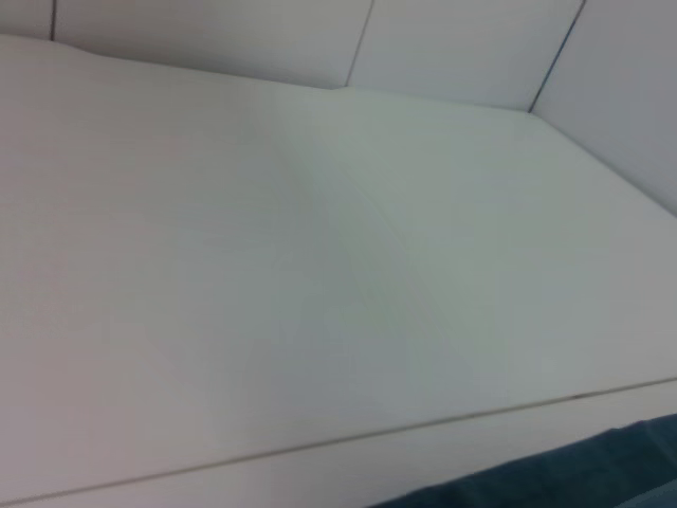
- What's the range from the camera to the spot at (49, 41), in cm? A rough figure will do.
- Looks like 75 cm.
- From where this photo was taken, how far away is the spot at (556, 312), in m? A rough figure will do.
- The depth is 0.60 m.
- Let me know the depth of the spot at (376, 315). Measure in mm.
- 512 mm from the camera.
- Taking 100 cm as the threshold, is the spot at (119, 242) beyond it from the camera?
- no
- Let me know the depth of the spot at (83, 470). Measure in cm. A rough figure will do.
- Roughly 33 cm from the viewpoint.
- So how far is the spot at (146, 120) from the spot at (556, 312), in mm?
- My estimate is 449 mm.
